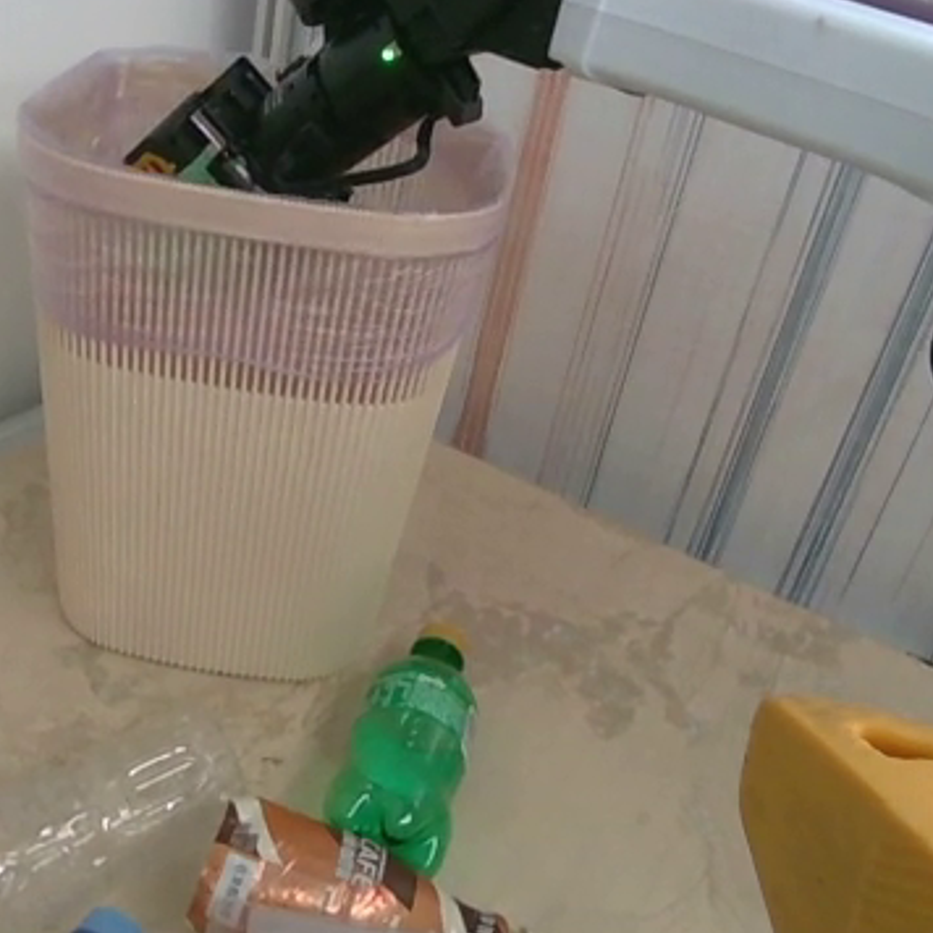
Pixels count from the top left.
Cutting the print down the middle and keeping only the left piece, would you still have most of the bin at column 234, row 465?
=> yes
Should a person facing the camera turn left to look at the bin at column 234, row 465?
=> no
